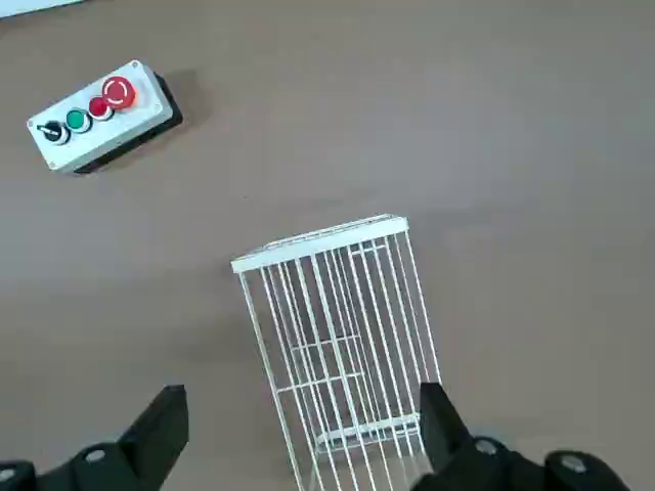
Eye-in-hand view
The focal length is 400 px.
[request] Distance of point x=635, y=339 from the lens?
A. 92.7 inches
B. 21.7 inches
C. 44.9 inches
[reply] B
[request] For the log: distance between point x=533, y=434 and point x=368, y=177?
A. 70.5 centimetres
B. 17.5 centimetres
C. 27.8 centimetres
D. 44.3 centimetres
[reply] D
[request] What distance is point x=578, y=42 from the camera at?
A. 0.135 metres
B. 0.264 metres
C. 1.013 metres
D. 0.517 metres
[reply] D
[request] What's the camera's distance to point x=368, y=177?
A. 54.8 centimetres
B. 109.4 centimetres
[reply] A
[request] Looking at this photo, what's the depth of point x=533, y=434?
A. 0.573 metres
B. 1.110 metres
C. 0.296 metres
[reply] A
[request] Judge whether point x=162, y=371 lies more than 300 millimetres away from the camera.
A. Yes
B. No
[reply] A
